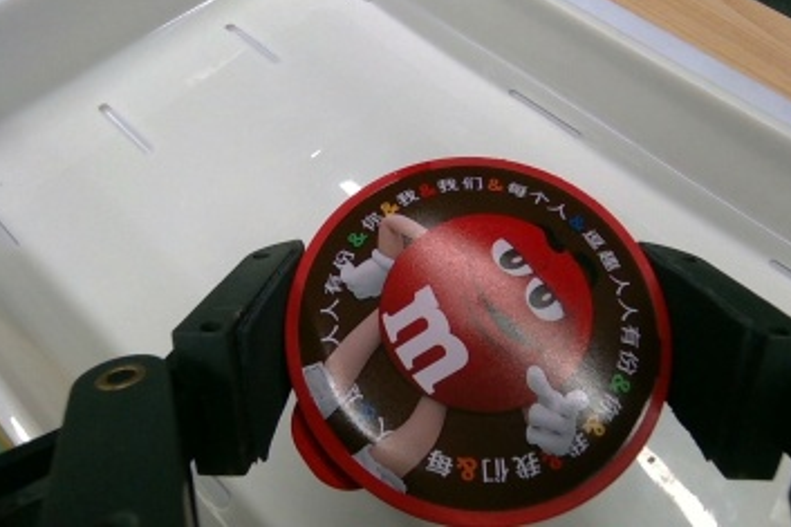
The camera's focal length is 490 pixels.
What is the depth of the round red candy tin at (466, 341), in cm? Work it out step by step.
Real span ≈ 6.4 cm
Edge pixels: (287, 341), (668, 341)
Span in pixels = 668 − 287 = 381 px
Depth = focal length × real span / span in pixels = 490 × 6.4 / 381 = 8.2 cm
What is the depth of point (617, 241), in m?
0.088
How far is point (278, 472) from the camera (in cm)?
13.7
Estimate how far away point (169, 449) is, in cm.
5.3
